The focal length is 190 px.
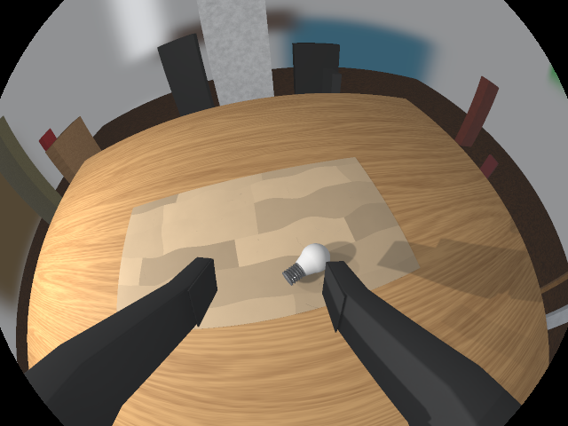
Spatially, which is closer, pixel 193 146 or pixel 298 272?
pixel 298 272

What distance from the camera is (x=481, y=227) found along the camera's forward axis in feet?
0.651

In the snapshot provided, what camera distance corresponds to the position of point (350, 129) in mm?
348

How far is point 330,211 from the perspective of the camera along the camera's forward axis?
0.235 meters

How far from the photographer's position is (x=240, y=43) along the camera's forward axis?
4.827 feet

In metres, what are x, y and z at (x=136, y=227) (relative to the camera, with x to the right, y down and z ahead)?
(-0.233, 0.023, 0.237)

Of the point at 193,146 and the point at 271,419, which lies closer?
the point at 271,419

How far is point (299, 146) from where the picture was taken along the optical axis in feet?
1.035

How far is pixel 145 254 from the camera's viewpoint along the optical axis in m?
0.211

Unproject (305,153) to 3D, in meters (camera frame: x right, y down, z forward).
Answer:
(0.036, -0.098, 0.303)

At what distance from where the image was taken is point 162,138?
391 mm

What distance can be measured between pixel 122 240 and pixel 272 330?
0.864 feet

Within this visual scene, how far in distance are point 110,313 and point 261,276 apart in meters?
0.231

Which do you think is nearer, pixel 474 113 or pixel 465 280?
pixel 465 280

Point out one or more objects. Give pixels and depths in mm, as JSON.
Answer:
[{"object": "bulb", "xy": [308, 263], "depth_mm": 172}]

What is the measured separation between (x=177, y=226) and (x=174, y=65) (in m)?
2.322

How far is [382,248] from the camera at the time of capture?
0.660 ft
